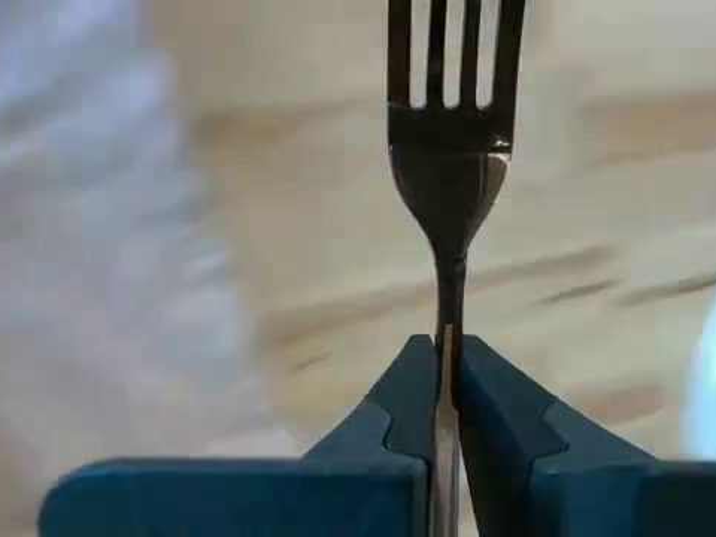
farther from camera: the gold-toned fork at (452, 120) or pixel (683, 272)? Pixel (683, 272) is further away.
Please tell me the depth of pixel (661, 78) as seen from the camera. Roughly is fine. Close to 22 centimetres.
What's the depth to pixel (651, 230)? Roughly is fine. About 26 centimetres from the camera.
